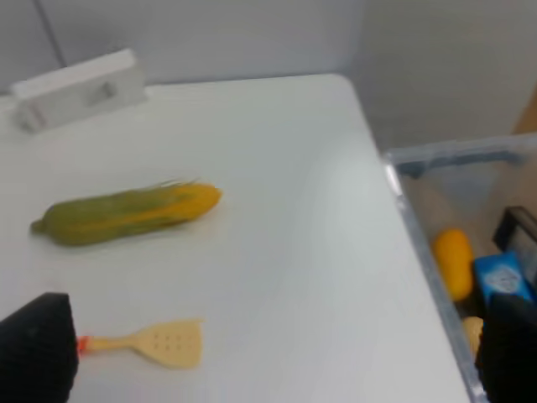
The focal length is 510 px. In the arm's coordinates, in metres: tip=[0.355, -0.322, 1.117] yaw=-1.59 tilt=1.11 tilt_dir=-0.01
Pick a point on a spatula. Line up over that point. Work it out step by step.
Spatula: pixel (155, 342)
Where the gripper would land: below the picture
Offset right in the picture ≈ -0.106 m
Offset up in the picture ≈ 0.170 m
Picture right, in the arm's axes = (cos(yaw), sin(yaw)) = (cos(-1.59), sin(-1.59)) = (-0.019, -1.000)
Picture up, in the arm's axes = (-sin(yaw), cos(yaw)) = (1.000, -0.019)
Move = offset right × picture right + offset up × picture up = -0.106 × (-0.019, -1.000) + 0.170 × (1.000, -0.019) = (0.172, 0.103) m
Target = tip + move = (0.355, -0.322) + (0.172, 0.103) = (0.527, -0.219) m
Distance to move = √(0.172² + 0.103²) = 0.200 m
Lined up before the move (within 0.02 m)? 0.200 ≥ 0.02, so no
